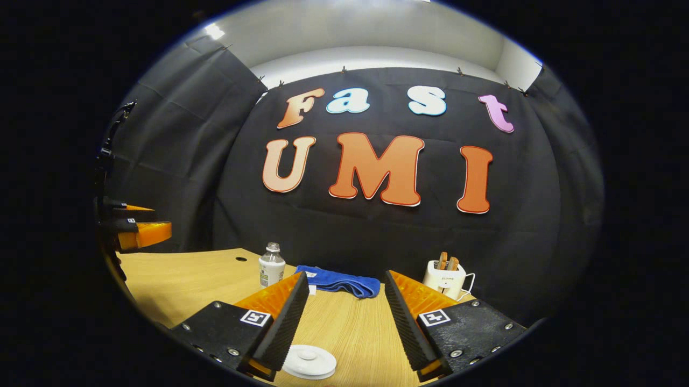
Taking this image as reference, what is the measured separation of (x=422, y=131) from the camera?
58.7 cm

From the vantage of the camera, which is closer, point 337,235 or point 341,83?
point 337,235

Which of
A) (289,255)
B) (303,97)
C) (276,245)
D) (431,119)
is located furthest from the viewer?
(303,97)

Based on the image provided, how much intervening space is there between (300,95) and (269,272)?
1.023 m

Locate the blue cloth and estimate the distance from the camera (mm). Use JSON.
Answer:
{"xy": [339, 282], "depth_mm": 527}

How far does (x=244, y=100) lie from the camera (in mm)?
869

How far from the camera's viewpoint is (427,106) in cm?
59.4

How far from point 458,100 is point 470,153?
332 mm

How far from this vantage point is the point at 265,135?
84.5 centimetres

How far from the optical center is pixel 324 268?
0.670 metres

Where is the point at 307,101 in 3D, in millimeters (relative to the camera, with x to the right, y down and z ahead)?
(-221, -605, 796)

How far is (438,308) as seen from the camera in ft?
0.230

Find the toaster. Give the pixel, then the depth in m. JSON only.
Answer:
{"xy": [444, 277], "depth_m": 0.354}

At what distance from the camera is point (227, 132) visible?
823 mm

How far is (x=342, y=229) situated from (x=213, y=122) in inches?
41.89

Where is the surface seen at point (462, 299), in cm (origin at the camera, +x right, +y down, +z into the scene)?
(41.4, 41.2, 40.1)

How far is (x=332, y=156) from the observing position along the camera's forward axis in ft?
2.279

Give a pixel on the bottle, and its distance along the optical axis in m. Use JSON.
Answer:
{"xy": [271, 264], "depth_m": 0.299}

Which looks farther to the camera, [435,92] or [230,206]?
[230,206]

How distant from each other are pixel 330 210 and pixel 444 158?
500 mm
